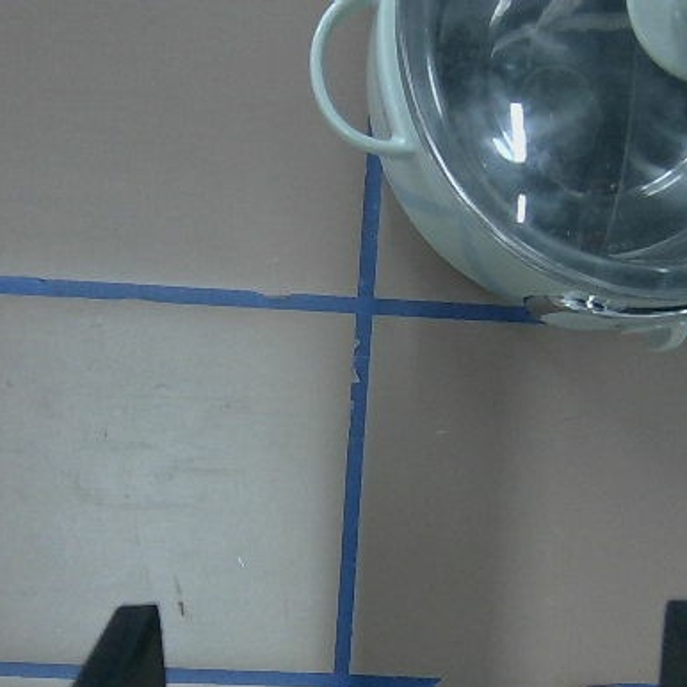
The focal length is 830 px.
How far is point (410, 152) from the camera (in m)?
0.361
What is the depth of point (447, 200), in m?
0.367
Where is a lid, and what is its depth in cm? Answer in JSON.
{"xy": [630, 178], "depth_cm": 43.7}
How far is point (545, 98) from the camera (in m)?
0.422
